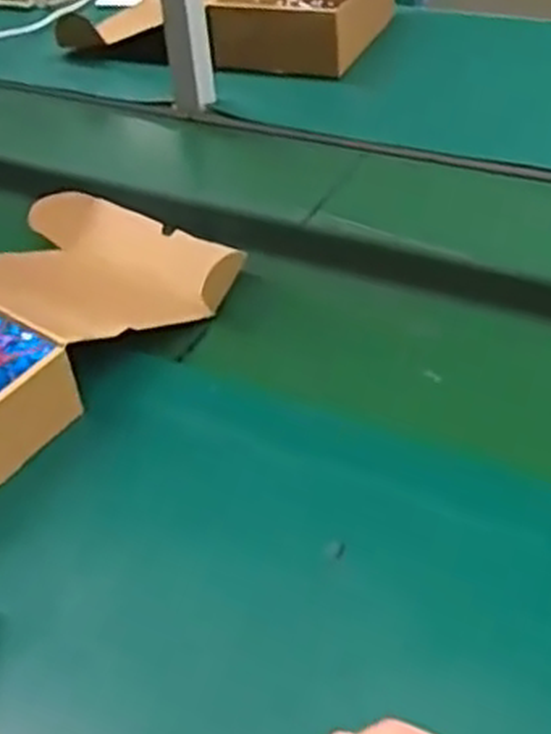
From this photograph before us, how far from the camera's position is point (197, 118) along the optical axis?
3.608 feet

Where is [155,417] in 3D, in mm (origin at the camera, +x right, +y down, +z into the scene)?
(-89, 37, 697)

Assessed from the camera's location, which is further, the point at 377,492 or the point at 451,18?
the point at 451,18

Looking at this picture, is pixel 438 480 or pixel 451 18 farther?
pixel 451 18

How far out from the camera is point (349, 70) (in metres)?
1.146

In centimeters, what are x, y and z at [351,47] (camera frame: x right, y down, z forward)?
(9.9, -41.0, 113.5)

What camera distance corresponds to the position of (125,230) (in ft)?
2.853

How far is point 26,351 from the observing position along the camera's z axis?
0.666m

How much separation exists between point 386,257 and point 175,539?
372 mm

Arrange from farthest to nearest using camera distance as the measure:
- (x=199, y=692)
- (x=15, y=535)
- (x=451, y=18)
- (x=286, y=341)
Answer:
1. (x=451, y=18)
2. (x=286, y=341)
3. (x=15, y=535)
4. (x=199, y=692)

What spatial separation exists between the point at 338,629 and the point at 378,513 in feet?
0.289

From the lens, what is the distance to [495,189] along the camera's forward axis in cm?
95.6

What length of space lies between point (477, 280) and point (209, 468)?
31.9 centimetres

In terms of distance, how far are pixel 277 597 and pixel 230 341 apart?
245 mm

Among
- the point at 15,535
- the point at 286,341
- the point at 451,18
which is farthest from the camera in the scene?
the point at 451,18

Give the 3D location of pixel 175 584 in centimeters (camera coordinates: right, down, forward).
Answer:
(-6.3, 13.4, 60.3)

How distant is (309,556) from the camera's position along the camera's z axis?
60.5 cm

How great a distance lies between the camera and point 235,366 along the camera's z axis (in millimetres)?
751

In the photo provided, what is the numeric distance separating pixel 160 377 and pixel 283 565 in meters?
0.197

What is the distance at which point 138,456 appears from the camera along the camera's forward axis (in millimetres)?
674

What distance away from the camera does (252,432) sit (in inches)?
27.11

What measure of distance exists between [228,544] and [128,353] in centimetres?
19.0

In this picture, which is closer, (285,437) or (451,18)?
(285,437)
